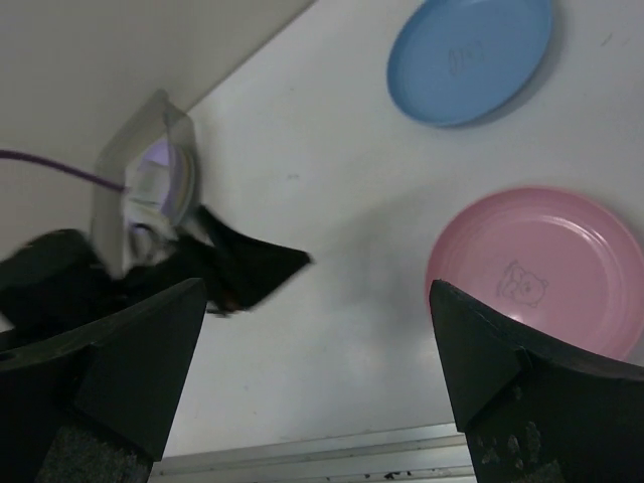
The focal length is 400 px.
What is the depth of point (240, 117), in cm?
75.5
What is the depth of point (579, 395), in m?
0.060
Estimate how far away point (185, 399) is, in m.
0.684
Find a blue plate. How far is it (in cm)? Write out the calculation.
Position in the image: (464, 54)
Endpoints: (388, 62), (538, 62)
Apparent size = 538 − 388 = 150 px
True size ≈ 18.8 cm
Distance from the camera = focal length × true size / apparent size = 400 × 18.8 / 150 = 50.1 cm
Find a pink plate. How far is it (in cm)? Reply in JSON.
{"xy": [539, 254], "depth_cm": 39.6}
